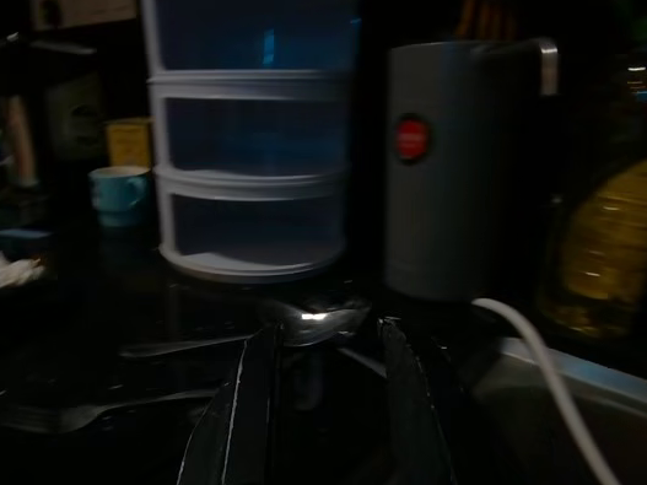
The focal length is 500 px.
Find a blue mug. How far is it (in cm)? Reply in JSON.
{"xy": [119, 187], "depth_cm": 70.7}
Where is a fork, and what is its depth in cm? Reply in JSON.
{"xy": [38, 420], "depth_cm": 31.3}
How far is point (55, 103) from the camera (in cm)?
73.4
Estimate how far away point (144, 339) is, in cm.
41.6
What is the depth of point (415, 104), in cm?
44.4
